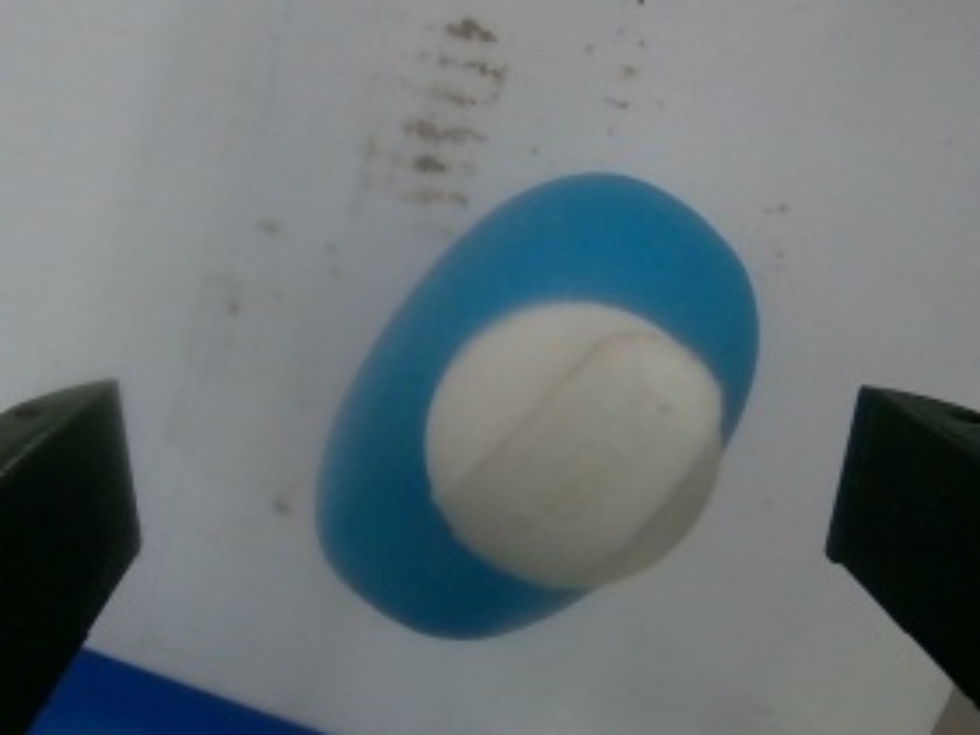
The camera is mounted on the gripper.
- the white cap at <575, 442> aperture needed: 31 mm
